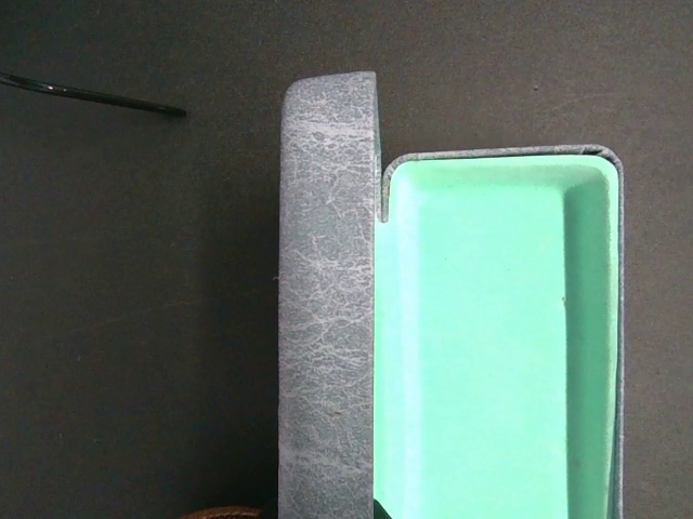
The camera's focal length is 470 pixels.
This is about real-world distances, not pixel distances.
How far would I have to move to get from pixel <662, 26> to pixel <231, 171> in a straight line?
148 millimeters.
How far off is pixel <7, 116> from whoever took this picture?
167 millimeters.
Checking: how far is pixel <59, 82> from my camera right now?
166 millimeters.
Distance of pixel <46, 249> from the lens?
167 millimeters.
